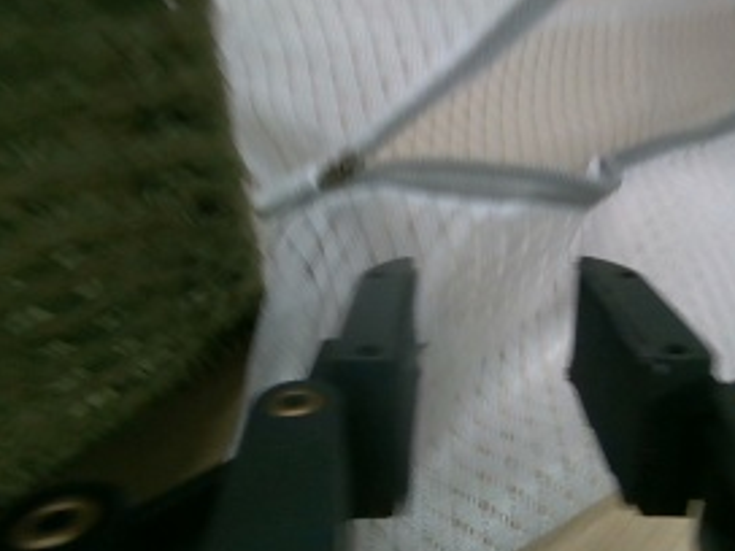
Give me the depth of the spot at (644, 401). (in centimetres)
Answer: 6.8 centimetres
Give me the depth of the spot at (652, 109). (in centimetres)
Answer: 19.8 centimetres
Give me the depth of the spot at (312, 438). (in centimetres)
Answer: 6.4 centimetres
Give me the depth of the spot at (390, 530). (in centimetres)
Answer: 12.3 centimetres
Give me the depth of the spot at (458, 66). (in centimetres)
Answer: 19.7 centimetres
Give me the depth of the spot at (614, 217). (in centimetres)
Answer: 17.0 centimetres
